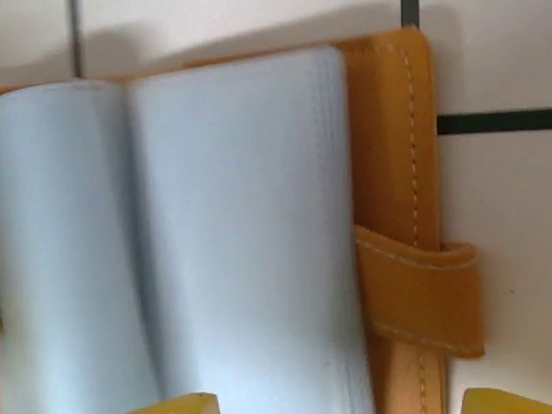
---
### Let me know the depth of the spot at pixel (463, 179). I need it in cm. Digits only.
10.3

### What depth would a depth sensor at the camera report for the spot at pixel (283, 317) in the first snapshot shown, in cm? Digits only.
11.5

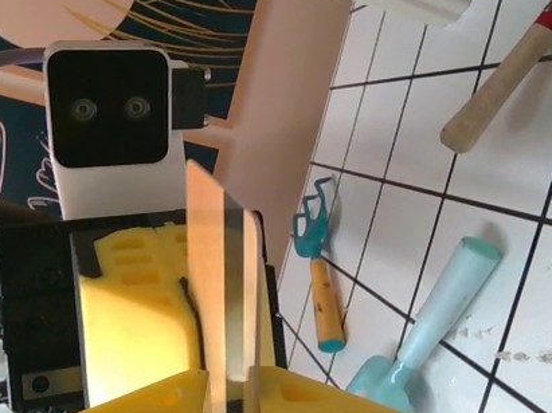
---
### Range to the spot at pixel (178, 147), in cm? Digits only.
19.4

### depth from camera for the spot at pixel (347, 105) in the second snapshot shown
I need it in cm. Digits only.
63.7

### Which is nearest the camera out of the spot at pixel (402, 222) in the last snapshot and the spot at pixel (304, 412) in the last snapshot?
spot at pixel (304, 412) in the last snapshot

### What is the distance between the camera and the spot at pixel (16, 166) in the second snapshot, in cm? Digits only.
68.1

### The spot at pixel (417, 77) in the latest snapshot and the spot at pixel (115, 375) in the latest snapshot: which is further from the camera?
spot at pixel (417, 77) in the latest snapshot

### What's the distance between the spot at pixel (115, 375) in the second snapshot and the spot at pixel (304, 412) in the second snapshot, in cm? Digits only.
6.9

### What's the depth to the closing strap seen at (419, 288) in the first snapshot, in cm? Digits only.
10.1

